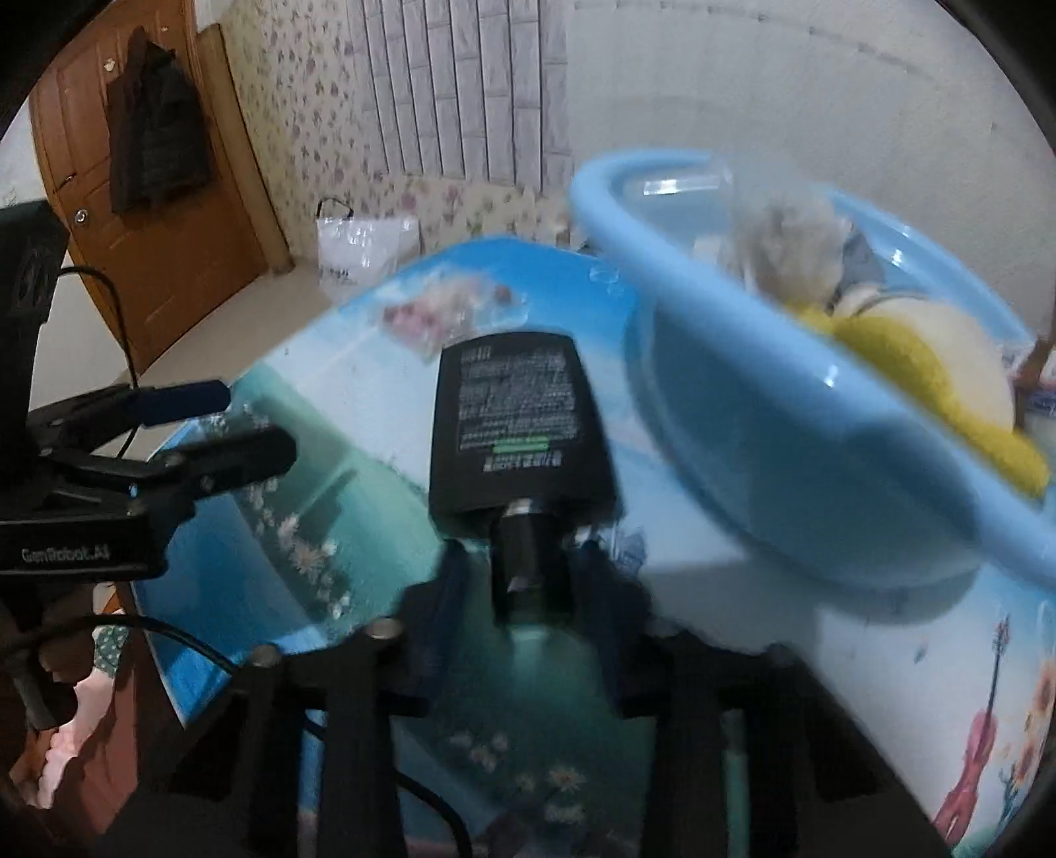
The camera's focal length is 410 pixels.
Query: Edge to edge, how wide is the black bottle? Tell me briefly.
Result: I'd say 5.7 cm.
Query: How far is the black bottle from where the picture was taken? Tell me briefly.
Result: 12.2 cm or so.
